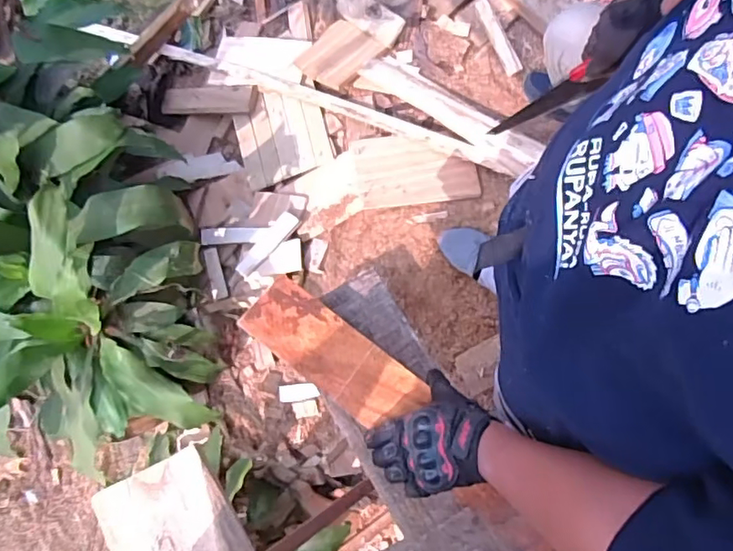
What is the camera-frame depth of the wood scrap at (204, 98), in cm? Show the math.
Opposite edges: (163, 100), (256, 100)
Real size across the view ≈ 28.4 cm
Size in the image = 256 − 163 = 93 px
Focal length ≈ 560 px
Distance = focal length × real size / size in the image = 560 × 28.4 / 93 = 171.0 cm
